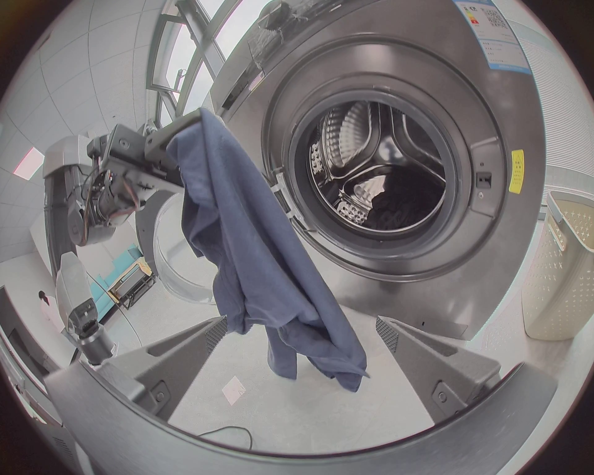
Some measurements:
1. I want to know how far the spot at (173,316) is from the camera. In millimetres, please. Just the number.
1012
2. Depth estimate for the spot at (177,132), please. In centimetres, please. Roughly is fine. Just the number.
11
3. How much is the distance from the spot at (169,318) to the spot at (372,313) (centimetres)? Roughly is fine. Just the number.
146
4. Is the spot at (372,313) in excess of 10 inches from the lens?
yes
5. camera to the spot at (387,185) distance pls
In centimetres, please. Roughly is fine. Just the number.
48
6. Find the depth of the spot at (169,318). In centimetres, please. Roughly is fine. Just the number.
100
